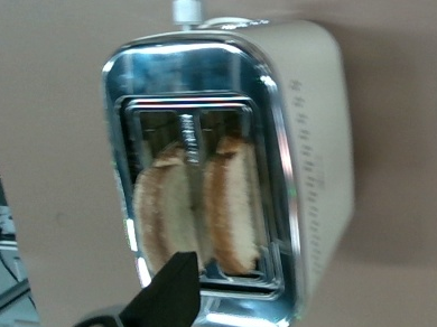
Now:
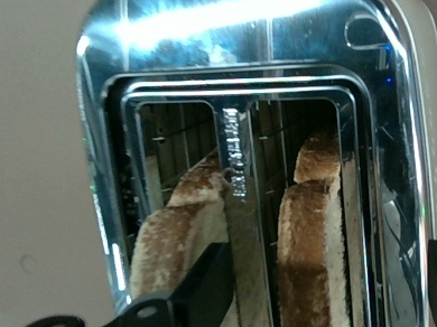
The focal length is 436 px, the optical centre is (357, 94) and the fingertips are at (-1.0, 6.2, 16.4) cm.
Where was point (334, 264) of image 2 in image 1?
[236, 193]
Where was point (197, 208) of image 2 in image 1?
[170, 168]
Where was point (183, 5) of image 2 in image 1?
[159, 59]
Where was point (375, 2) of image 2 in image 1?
[258, 62]
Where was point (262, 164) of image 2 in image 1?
[208, 143]
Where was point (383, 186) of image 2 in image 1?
[266, 155]
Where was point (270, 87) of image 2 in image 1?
[206, 103]
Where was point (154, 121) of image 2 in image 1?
[147, 120]
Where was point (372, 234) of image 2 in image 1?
[262, 180]
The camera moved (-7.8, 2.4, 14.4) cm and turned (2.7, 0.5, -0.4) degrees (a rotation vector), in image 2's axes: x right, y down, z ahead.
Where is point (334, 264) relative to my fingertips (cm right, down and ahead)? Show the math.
In image 1: (236, 193)
Lens distortion: small
With the camera's turn undone = (236, 193) rotated by (-2.7, -0.5, 0.4) degrees = (230, 214)
Shift in x = 230 − 334 = -104 px
Pixels from centre = 230 − 357 = -127 px
Depth = (focal length × move right − pixels from centre × move ahead) ÷ shift = (436 × (-7.8) − (-127) × 14.4) ÷ (-104) = (-3400.8 − (-1828.8)) ÷ (-104) = -1572 ÷ (-104) = 15.1 cm
Right of the camera = (x − centre x) × depth ÷ focal length = (334 − 357) × 15.1 ÷ 436 = -0.8 cm
Down from the camera = (y − centre y) × depth ÷ focal length = (264 − 94) × 15.1 ÷ 436 = 5.9 cm
From the fingertips = (right, down, depth) − fingertips = (-0.8, 5.9, 15.1) − (-1.0, 6.2, 16.4) = (0.2, -0.3, -1.3) cm
Between the fingers? yes
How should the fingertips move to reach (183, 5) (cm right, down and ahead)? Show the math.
In image 1: (159, 59)
Lens distortion: small
With the camera's turn undone = (159, 59) rotated by (-2.7, -0.5, 0.4) degrees = (155, 78)
Shift in y = 78 − 5 = 73 px
Pixels from centre = 78 − 94 = -16 px
Depth = (focal length × move down − pixels from centre × move ahead) ÷ shift = (436 × 2.4 − (-16) × 14.4) ÷ 73 = (1046.4 − (-230.4)) ÷ 73 = 1276.8 ÷ 73 = 17.5 cm
Right of the camera = (x − centre x) × depth ÷ focal length = (183 − 357) × 17.5 ÷ 436 = -7.0 cm
Down from the camera = (y − centre y) × depth ÷ focal length = (5 − 94) × 17.5 ÷ 436 = -3.6 cm
From the fingertips = (right, down, depth) − fingertips = (-7.0, -3.6, 17.5) − (-1.0, 6.2, 16.4) = (-6.0, -9.8, 1.1) cm
Between the fingers? no
